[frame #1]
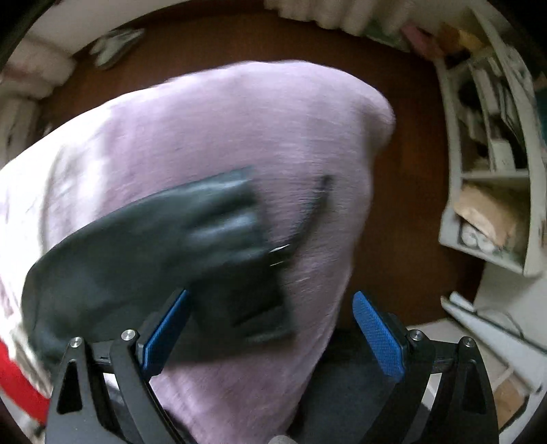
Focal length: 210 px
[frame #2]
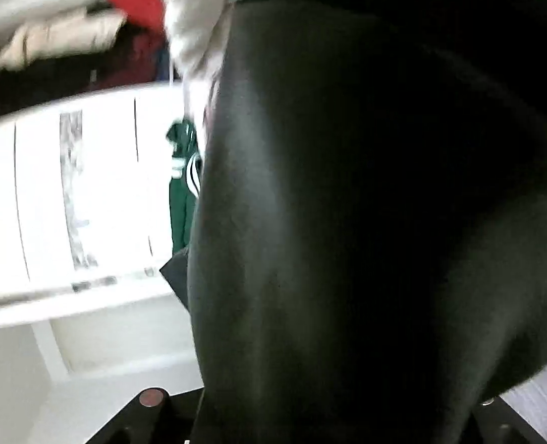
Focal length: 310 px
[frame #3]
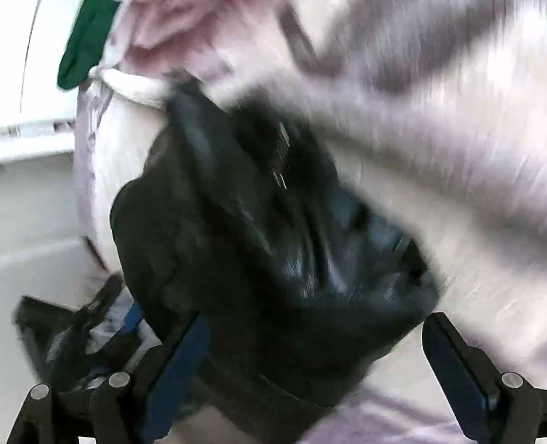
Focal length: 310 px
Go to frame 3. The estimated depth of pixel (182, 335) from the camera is 10.0 cm.
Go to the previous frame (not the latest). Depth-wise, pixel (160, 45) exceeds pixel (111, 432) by 143.8 cm.
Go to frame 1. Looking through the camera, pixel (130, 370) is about 4.8 cm away.
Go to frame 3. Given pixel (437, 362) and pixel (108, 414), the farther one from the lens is pixel (437, 362).
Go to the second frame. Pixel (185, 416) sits 7.4 cm from the camera.
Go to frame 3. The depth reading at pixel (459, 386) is 6.9 cm.
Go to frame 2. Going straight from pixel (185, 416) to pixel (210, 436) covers 1.7 cm.
